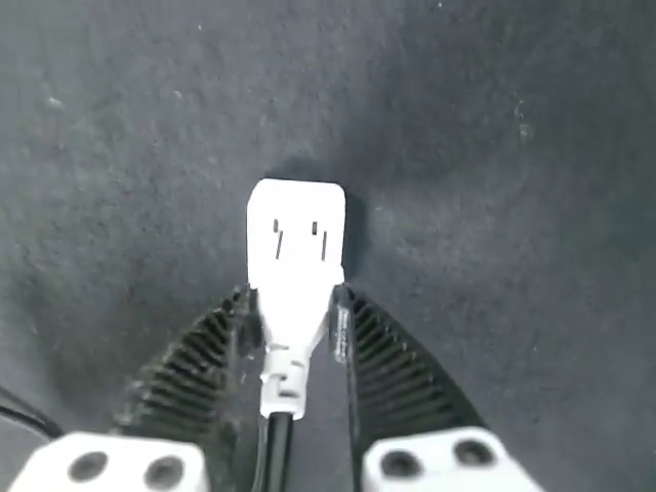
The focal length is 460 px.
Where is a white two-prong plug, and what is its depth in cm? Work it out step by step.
Position in the image: (297, 217)
Edge pixels: (296, 181), (296, 418)
Span in the image = 418 - 181 = 237 px
Physical span: about 6.8 cm
Distance = focal length * physical span / span in the image = 460 * 6.8 / 237 = 13.2 cm
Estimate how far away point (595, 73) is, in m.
0.13
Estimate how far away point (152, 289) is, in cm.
17.8
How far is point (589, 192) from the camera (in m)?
0.15
